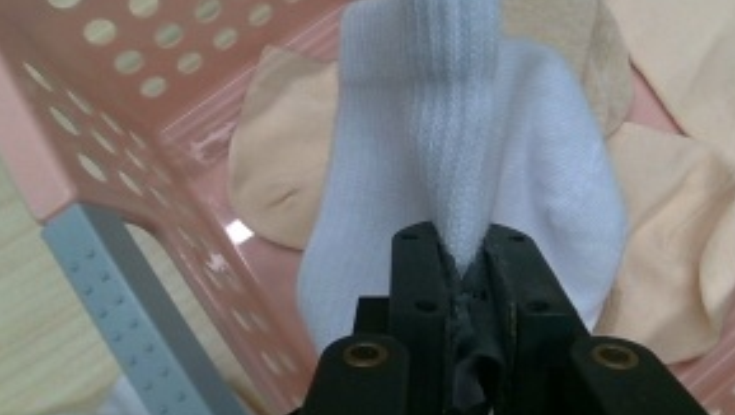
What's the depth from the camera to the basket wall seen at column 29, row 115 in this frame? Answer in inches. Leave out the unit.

5

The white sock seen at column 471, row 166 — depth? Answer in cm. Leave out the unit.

9

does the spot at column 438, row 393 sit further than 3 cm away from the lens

yes

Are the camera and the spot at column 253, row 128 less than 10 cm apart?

no

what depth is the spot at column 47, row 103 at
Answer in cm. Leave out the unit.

14

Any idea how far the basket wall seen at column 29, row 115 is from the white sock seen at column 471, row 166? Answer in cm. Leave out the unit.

10

